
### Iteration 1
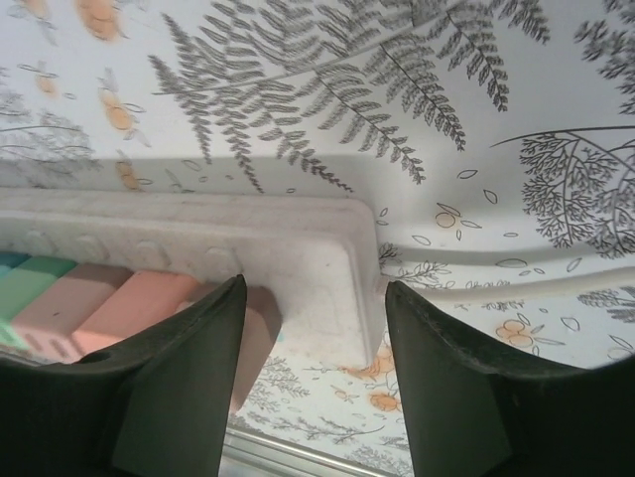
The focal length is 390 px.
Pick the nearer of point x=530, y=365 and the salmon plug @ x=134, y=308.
Of point x=530, y=365 and the salmon plug @ x=134, y=308, nearest the camera position is point x=530, y=365.

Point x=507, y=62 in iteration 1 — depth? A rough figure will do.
Point x=507, y=62 in iteration 1 sits 115 millimeters from the camera.


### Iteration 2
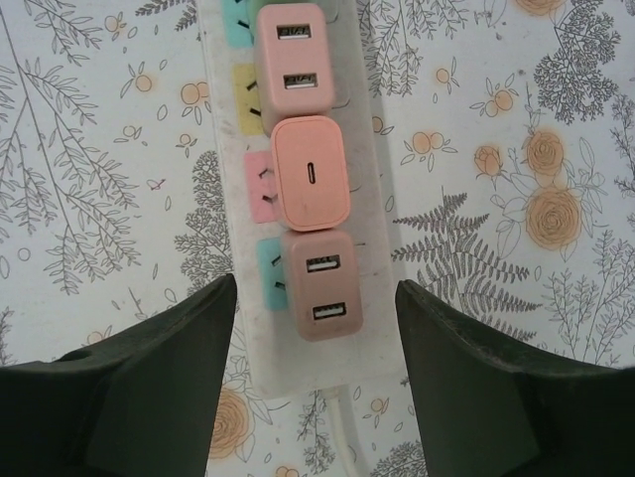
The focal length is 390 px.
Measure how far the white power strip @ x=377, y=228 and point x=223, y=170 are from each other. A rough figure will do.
The distance of the white power strip @ x=377, y=228 from point x=223, y=170 is about 80 millimeters.

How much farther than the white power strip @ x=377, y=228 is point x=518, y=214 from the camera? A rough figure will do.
The camera's distance to point x=518, y=214 is greater than its distance to the white power strip @ x=377, y=228 by 46 millimeters.

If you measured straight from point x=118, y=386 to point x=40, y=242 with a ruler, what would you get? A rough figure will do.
Taking depth into account, point x=118, y=386 and point x=40, y=242 are 175 millimeters apart.

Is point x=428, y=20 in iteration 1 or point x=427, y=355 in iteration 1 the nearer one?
Of point x=428, y=20 in iteration 1 and point x=427, y=355 in iteration 1, the shallower in depth is point x=427, y=355 in iteration 1.


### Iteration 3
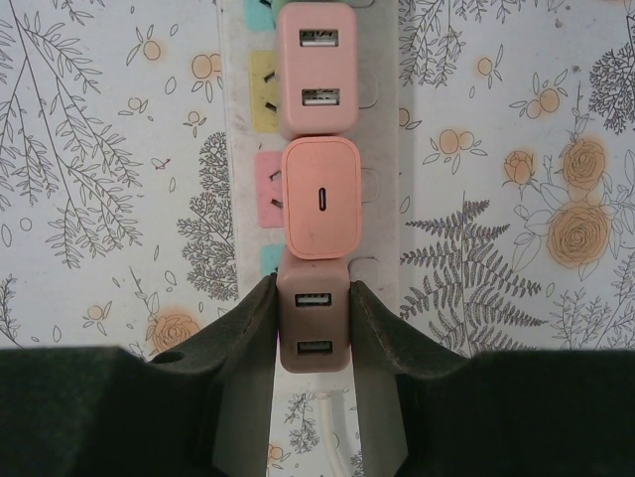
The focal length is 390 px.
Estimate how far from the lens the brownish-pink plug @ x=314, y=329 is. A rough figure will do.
The brownish-pink plug @ x=314, y=329 appears at a camera distance of 135 millimeters.

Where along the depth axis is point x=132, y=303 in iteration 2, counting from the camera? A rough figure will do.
Point x=132, y=303 in iteration 2 sits 205 millimeters from the camera.

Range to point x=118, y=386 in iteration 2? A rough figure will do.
The camera depth at point x=118, y=386 in iteration 2 is 63 millimeters.

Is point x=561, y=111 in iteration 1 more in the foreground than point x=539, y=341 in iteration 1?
Yes

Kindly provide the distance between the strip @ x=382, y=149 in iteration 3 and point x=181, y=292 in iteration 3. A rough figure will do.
From the strip @ x=382, y=149 in iteration 3 to point x=181, y=292 in iteration 3 it is 128 millimeters.

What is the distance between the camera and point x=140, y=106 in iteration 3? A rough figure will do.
The camera sees point x=140, y=106 in iteration 3 at a depth of 191 millimeters.

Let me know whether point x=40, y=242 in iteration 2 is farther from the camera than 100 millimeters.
Yes

